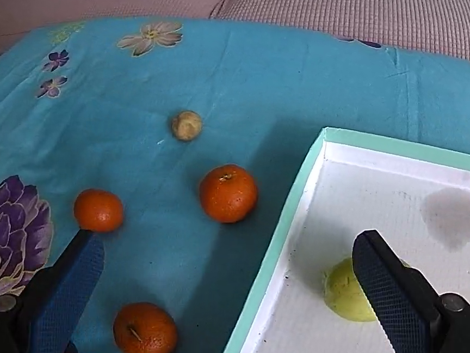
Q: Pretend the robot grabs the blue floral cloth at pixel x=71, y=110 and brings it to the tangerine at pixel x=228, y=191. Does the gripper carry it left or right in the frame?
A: Right.
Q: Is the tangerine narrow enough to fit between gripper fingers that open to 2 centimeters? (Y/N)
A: N.
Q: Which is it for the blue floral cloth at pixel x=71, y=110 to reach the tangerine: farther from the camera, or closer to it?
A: Closer.
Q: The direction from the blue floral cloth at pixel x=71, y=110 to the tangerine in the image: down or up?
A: Down.
